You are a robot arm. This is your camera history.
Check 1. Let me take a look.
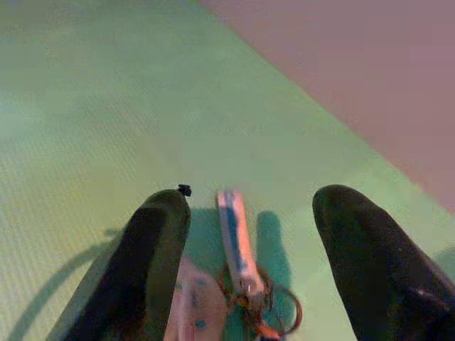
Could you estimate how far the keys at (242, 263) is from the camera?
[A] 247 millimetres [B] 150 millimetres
B

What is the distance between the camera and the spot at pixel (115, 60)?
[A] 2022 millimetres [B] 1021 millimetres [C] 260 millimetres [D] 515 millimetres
C

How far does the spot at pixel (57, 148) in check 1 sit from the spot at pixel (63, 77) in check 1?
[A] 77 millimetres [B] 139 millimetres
A

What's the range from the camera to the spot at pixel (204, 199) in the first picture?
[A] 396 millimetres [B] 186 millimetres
B

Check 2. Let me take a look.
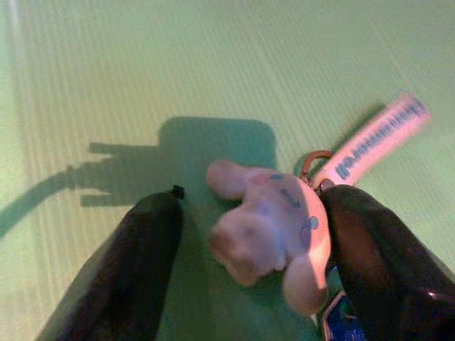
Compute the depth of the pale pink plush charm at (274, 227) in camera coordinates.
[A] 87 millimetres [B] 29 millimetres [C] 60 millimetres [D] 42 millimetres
A

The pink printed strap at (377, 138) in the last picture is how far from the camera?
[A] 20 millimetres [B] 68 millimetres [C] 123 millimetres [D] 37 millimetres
C

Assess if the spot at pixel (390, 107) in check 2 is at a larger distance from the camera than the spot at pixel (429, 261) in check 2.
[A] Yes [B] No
A

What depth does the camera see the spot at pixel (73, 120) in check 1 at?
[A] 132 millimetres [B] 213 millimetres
B

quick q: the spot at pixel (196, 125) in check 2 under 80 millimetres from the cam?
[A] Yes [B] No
B

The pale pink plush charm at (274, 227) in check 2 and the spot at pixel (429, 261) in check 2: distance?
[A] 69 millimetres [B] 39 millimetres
B

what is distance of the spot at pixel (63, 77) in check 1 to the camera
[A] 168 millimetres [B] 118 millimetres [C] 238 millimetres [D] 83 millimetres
C

